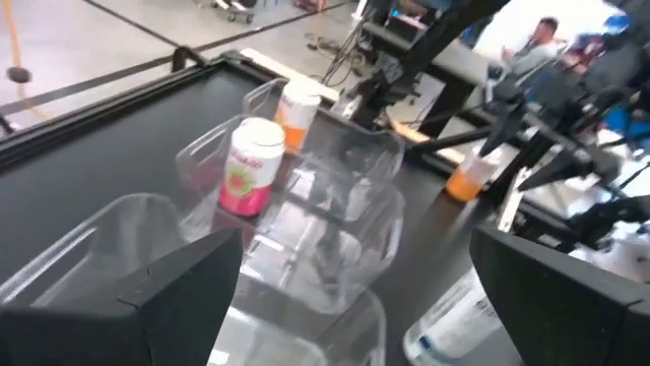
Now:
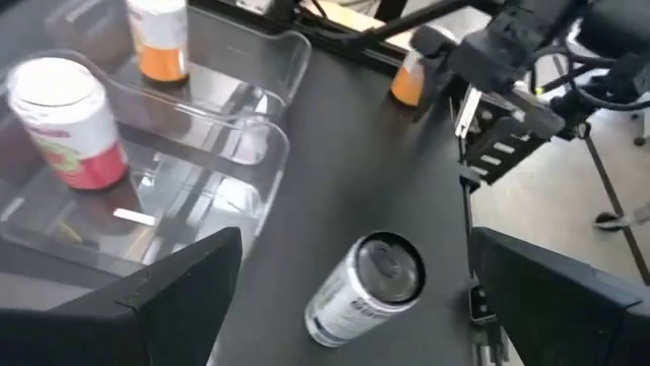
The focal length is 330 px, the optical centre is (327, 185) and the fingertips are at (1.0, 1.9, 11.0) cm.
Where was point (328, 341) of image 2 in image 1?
[432, 362]
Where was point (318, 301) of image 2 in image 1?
[426, 321]
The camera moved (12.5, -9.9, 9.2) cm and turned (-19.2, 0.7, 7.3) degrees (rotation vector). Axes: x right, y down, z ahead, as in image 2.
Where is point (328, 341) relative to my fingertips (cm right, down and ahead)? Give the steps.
Match in image 1: (432, 362)
Lens distortion: small
Corrected for the turn = (432, 362) rotated by (19.2, -0.7, -7.3) degrees = (430, 225)
Shift in y = 225 - 341 = -116 px
Pixels from centre = 225 - 185 = 40 px
Depth = (focal length · move down - pixels from centre · move ahead) / shift = (330 · (-9.9) - 40 · 9.2) / (-116) = (-3267 - 368) / (-116) = -3635 / (-116) = 31.3 cm
Right of the camera = (x - centre x) · depth / focal length = (328 - 327) · 31.3 / 330 = 0.1 cm
Down from the camera = (y - centre y) · depth / focal length = (341 - 185) · 31.3 / 330 = 14.8 cm
From the fingertips = (right, down, depth) - fingertips = (0.1, 14.8, 31.3) - (1.0, 1.9, 11.0) = (-0.9, 12.9, 20.3) cm
Between the fingers? no
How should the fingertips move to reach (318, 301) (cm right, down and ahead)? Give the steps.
Match in image 1: (426, 321)
Lens distortion: small
Corrected for the turn = (426, 321) rotated by (19.2, -0.7, -7.3) degrees = (424, 191)
Shift in y = 191 - 301 = -110 px
Pixels from centre = 191 - 185 = 6 px
Depth = (focal length · move down - pixels from centre · move ahead) / shift = (330 · (-9.9) - 6 · 9.2) / (-110) = (-3267 - 55.2) / (-110) = -3322.2 / (-110) = 30.2 cm
Right of the camera = (x - centre x) · depth / focal length = (318 - 327) · 30.2 / 330 = -0.8 cm
Down from the camera = (y - centre y) · depth / focal length = (301 - 185) · 30.2 / 330 = 10.6 cm
From the fingertips = (right, down, depth) - fingertips = (-0.8, 10.6, 30.2) - (1.0, 1.9, 11.0) = (-1.8, 8.7, 19.2) cm
Between the fingers? no
